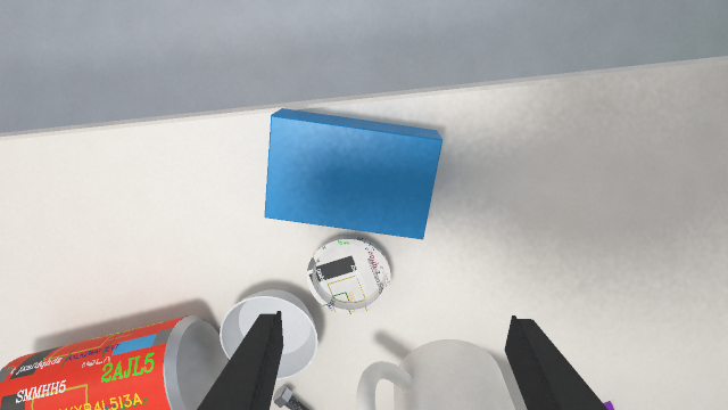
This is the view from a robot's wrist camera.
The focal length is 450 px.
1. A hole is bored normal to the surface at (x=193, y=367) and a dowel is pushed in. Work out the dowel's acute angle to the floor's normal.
90 degrees.
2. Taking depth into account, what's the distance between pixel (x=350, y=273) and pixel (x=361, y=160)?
3.2 inches.
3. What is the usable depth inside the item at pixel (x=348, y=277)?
0.3 inches.
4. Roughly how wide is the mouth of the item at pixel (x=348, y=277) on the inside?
1.7 inches.
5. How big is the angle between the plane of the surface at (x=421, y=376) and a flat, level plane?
90 degrees.
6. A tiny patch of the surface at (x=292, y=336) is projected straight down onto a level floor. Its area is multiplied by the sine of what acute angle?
90 degrees.
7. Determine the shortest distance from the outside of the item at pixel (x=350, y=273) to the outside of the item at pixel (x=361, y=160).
0.5 inches.
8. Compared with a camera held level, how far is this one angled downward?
71 degrees.
